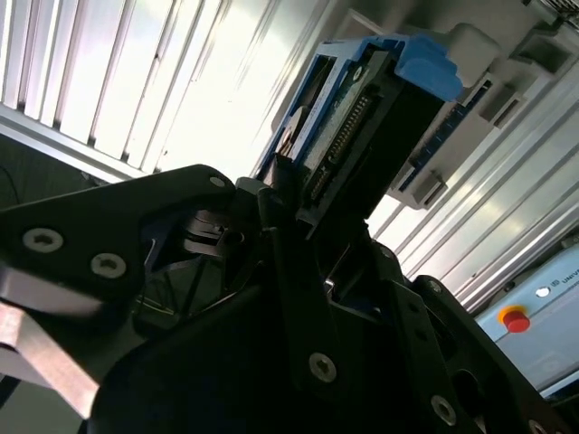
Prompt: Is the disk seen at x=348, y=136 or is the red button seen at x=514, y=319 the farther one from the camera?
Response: the red button

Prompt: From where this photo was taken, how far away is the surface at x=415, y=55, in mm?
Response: about 96 millimetres

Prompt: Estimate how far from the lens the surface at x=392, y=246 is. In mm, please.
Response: about 477 millimetres

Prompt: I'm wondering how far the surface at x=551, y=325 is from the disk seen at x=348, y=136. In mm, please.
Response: about 544 millimetres

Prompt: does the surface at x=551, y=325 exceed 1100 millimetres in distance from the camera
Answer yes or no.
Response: no

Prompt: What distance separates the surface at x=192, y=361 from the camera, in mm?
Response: about 63 millimetres

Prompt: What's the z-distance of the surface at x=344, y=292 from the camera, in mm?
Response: about 123 millimetres

